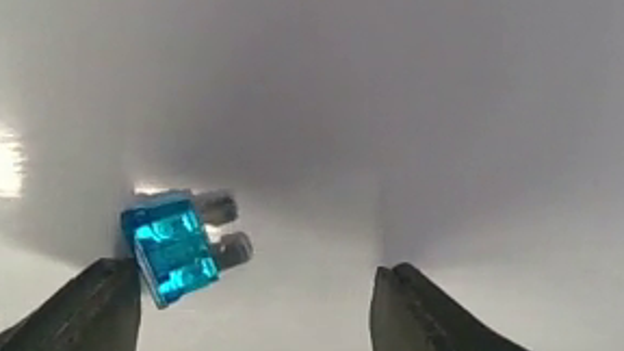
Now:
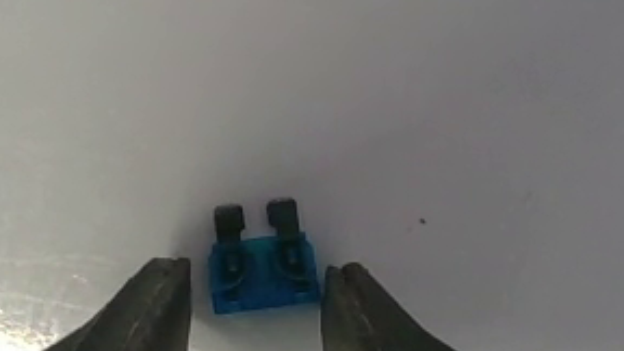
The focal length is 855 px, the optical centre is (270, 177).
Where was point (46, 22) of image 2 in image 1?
[555, 35]
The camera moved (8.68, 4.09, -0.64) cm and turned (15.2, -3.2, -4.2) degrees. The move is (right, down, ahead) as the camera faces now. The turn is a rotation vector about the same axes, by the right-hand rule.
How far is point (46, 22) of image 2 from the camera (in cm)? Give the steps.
Match in image 1: (555, 35)
Lens distortion: small
Without the rotation = (555, 35) rotated by (-15.2, 3.2, 4.2) degrees = (609, 286)
Parallax in x = 609 - 46 = 563 px
Pixels from centre = 609 - 270 = 339 px
Depth = (focal length * move right - pixels from centre * move ahead) / parallax = (855 * 8.68 - 339 * (-0.64)) / 563 = (7421.4 - (-216.96)) / 563 = 7638.36 / 563 = 13.6 cm
